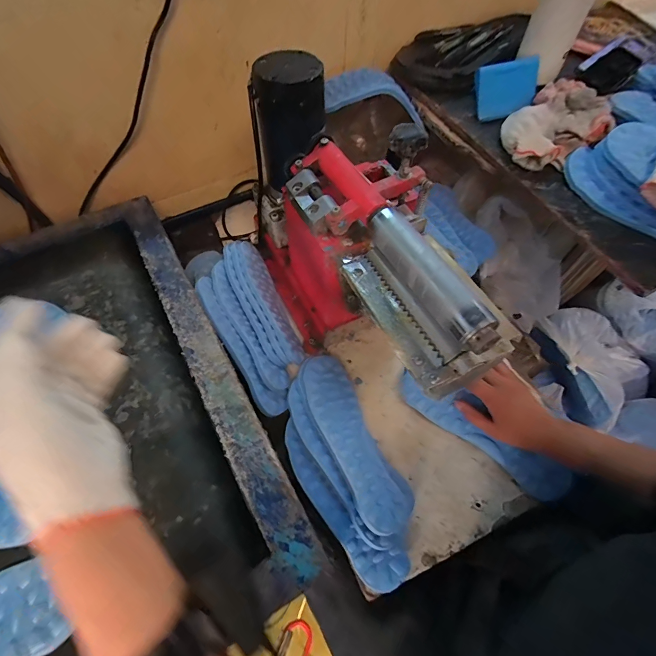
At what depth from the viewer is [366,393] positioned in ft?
1.789

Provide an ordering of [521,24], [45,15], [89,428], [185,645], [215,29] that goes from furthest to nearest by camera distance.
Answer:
1. [521,24]
2. [215,29]
3. [45,15]
4. [89,428]
5. [185,645]

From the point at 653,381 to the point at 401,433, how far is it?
0.990 metres

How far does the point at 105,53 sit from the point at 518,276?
2.280 feet

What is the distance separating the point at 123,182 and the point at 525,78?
649mm

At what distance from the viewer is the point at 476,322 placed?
30.1 centimetres

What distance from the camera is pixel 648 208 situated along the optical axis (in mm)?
456

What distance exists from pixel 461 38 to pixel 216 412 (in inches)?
27.60

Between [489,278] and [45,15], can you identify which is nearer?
[45,15]

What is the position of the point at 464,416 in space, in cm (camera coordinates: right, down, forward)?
(18.6, 12.1, 50.0)

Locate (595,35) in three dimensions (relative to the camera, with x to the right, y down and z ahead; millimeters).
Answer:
(509, -556, 697)

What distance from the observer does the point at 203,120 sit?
1.893ft

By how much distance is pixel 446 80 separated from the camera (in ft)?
1.983

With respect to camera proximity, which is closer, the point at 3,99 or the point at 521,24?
the point at 3,99

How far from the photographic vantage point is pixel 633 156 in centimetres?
46.6

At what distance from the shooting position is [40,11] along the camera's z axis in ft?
1.290

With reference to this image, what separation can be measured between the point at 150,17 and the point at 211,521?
0.592 meters

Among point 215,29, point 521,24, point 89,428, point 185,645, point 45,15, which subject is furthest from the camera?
point 521,24

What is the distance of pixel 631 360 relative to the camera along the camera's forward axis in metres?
1.035

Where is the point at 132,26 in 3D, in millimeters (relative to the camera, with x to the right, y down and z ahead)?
(-241, -371, 450)

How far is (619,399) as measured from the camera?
0.798 metres

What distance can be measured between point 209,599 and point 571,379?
80.8cm

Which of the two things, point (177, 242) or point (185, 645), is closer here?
point (185, 645)
